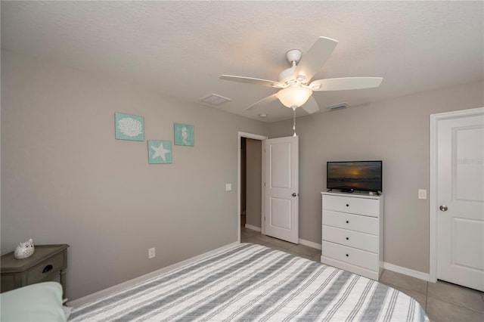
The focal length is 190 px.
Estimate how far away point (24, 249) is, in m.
1.516
